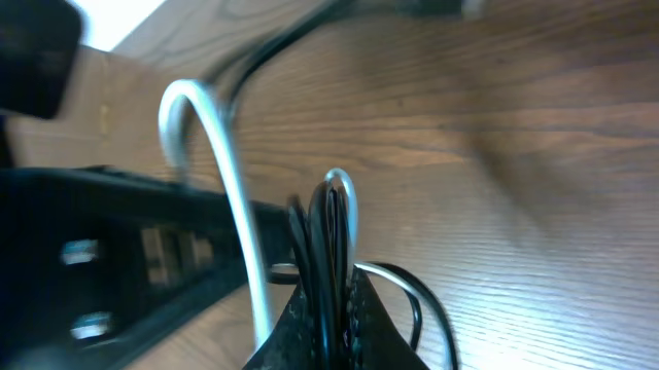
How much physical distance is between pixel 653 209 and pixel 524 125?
0.275ft

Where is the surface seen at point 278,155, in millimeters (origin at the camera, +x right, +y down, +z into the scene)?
(-56, -33, 394)

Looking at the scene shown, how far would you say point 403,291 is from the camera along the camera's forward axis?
0.286m

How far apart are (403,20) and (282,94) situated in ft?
0.525

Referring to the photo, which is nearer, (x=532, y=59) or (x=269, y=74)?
(x=532, y=59)

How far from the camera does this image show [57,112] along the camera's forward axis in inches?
4.86

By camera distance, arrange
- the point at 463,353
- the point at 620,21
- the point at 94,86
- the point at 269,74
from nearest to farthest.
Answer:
the point at 620,21, the point at 463,353, the point at 269,74, the point at 94,86

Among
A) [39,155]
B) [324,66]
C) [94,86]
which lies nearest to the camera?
[324,66]

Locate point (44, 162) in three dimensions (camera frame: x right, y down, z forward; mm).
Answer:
(-623, -45, 732)

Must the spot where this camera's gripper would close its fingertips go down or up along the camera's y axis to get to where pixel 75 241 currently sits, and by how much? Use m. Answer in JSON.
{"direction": "up", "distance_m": 0.019}

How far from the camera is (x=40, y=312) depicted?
0.287ft

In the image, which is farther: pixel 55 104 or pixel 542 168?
pixel 542 168

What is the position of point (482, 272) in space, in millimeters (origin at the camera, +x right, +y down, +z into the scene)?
(115, 66, 245)

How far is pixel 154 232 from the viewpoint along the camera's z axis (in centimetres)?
10.2

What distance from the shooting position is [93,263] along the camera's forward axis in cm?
9.4

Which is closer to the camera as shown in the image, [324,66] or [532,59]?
[532,59]

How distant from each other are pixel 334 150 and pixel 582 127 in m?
0.202

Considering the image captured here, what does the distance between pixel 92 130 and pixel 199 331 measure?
591mm

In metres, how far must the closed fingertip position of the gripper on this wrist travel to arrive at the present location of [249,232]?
0.035

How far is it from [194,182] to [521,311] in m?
0.458

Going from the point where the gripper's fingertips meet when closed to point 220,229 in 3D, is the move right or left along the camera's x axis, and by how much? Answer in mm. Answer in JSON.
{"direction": "left", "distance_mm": 35}

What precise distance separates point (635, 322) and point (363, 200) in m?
0.199

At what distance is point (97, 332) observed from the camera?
94mm

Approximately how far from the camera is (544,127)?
0.222m

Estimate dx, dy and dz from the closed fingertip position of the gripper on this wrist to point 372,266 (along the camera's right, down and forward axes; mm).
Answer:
(42, 42, 212)

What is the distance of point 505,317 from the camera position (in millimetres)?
234

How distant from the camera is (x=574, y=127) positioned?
0.692 ft
